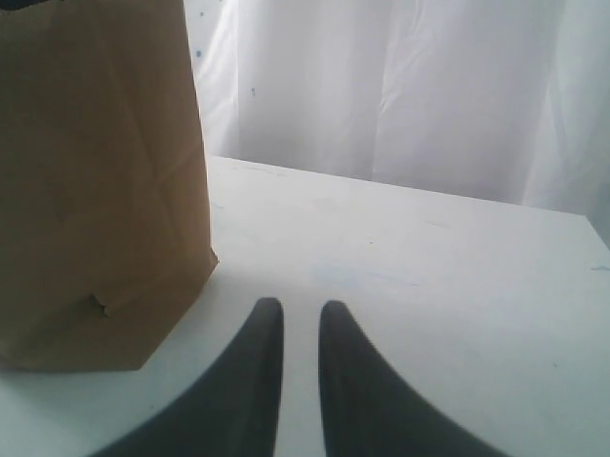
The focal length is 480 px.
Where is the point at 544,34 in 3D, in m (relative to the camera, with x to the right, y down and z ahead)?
(0.342, -0.278, 0.685)

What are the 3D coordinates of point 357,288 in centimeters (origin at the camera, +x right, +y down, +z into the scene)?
(5.2, 6.0, 48.1)

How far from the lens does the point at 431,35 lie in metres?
0.714

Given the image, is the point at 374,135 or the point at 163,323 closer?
the point at 163,323

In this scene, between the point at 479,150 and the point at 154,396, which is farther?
the point at 479,150

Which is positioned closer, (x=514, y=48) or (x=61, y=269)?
(x=61, y=269)

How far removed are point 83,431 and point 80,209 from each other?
14.4 cm

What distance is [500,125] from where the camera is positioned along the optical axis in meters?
0.754

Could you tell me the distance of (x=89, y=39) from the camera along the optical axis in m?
0.282

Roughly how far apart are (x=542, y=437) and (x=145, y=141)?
0.341 metres

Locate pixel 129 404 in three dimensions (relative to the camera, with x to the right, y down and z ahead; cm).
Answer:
(-12.1, 12.1, 34.0)

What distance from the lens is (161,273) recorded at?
0.392m

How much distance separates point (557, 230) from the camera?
0.625 meters

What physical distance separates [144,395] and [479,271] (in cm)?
35.6

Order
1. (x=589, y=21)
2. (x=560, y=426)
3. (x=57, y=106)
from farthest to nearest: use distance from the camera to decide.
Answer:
(x=589, y=21) → (x=560, y=426) → (x=57, y=106)

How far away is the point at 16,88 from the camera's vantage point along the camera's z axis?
266 millimetres

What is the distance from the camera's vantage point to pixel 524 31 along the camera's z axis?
0.687 meters

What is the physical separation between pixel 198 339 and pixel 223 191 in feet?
1.019

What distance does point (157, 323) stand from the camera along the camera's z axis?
0.397m

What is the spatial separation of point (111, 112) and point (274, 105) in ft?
1.720

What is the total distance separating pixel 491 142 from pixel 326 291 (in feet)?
1.481

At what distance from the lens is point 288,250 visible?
21.19 inches

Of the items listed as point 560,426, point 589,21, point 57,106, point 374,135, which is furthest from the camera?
point 374,135
